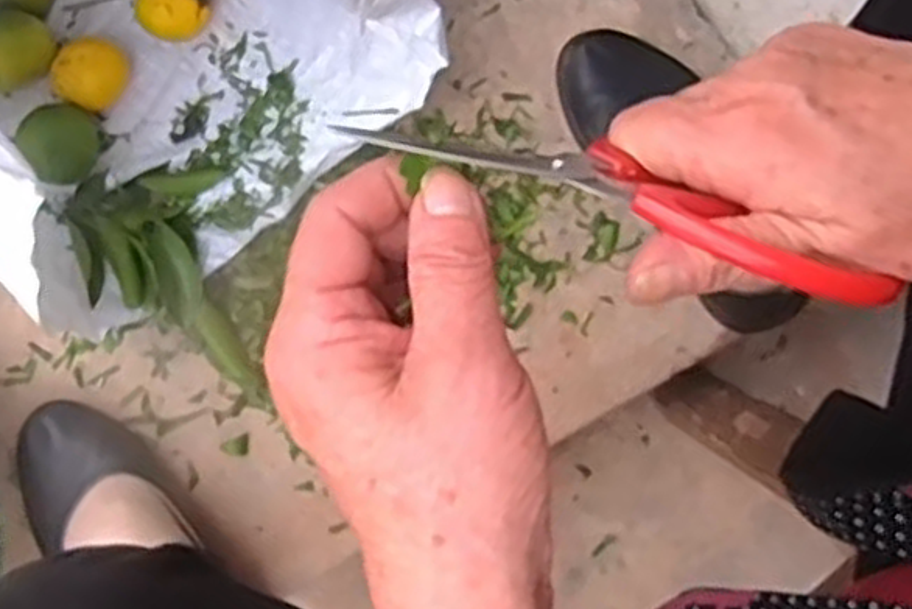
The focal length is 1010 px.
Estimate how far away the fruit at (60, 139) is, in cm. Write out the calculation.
Edges: (14, 142), (106, 142)
Physical span ≈ 6.7 cm
Span in pixels = 106 − 14 = 92 px
Depth = focal length × physical span / span in pixels = 1010 × 6.7 / 92 = 73.6 cm
